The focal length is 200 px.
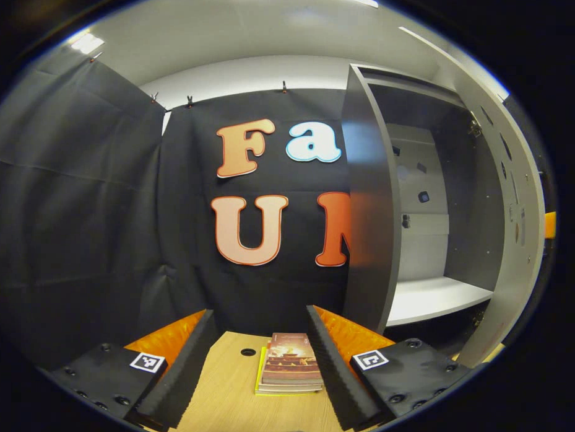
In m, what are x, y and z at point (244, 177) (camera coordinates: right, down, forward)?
(-0.173, -0.181, 0.788)

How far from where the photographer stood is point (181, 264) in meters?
0.759

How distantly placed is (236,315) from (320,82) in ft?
4.921

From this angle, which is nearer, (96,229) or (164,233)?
(96,229)

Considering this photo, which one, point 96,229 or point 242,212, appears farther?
point 242,212

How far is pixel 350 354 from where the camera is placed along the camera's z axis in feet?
0.250

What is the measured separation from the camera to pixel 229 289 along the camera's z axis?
0.748 meters

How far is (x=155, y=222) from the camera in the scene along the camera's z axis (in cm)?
73.2

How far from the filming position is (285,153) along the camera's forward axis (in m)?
0.790

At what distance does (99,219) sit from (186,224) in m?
0.389

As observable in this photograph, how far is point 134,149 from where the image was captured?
615 millimetres

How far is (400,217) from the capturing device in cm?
29.0

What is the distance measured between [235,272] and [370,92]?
80.7 centimetres

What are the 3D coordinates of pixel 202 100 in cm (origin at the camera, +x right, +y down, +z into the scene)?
(-47.4, -79.4, 90.7)

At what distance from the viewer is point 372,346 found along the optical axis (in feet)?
0.262

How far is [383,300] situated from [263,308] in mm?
574

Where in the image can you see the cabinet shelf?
(432,299)

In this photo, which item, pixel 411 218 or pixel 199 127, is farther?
pixel 199 127
